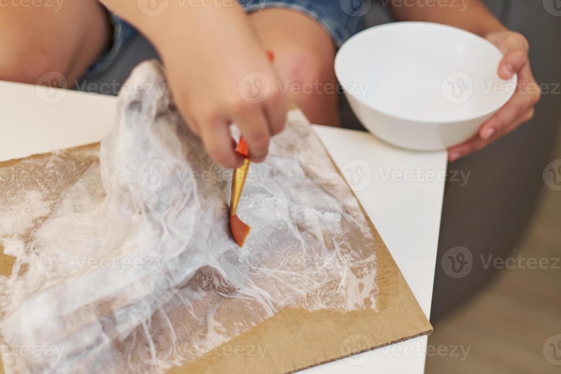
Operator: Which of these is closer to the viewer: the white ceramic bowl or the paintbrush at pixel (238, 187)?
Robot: The paintbrush
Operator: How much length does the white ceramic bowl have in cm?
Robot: 15.3 cm
